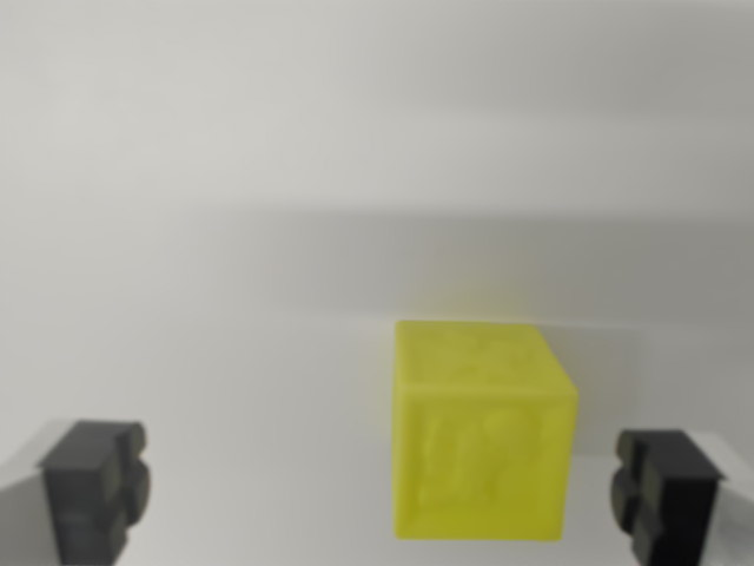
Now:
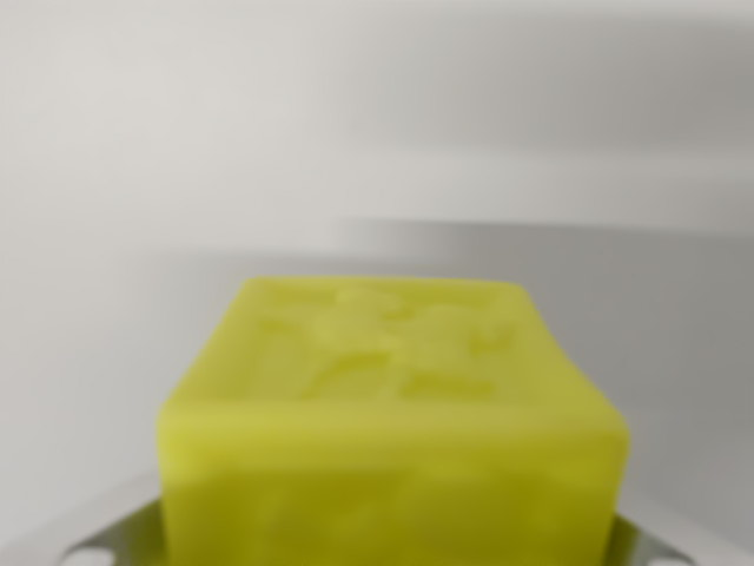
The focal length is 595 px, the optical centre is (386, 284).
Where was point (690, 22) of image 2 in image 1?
[699, 179]
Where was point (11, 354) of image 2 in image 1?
[173, 425]
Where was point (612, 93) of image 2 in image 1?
[639, 230]
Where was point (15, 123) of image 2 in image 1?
[187, 256]
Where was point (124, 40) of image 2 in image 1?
[272, 197]
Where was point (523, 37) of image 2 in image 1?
[572, 191]
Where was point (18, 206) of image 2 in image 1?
[185, 316]
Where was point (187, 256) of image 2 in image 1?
[312, 350]
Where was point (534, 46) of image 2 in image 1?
[580, 197]
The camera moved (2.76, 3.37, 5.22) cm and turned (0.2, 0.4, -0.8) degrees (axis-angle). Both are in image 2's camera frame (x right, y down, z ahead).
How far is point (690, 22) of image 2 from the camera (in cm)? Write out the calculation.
Same point in image 1: (699, 179)
Lens distortion: small
Without the rotation = (699, 179) rotated by (-0.2, -0.4, 0.8) degrees = (695, 186)
Parallax in y = 186 − 22 = 164 px
Pixels from centre = 186 − 284 = -98 px
Depth = (focal length × move down − pixels from centre × move ahead) / parallax = (595 × 3.37 − (-98) × 5.22) / 164 = (2005.15 − (-511.56)) / 164 = 2516.71 / 164 = 15.3 cm
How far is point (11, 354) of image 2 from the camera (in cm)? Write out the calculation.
Same point in image 1: (173, 425)
Lens distortion: small
Without the rotation = (173, 425) rotated by (-0.2, -0.4, 0.8) degrees = (166, 425)
Parallax in x = 166 − 11 = 155 px
Pixels from centre = 166 − 386 = -220 px
Depth = (focal length × move right − pixels from centre × move ahead) / parallax = (595 × 2.76 − (-220) × 5.22) / 155 = (1642.2 − (-1148.4)) / 155 = 2790.6 / 155 = 18.0 cm
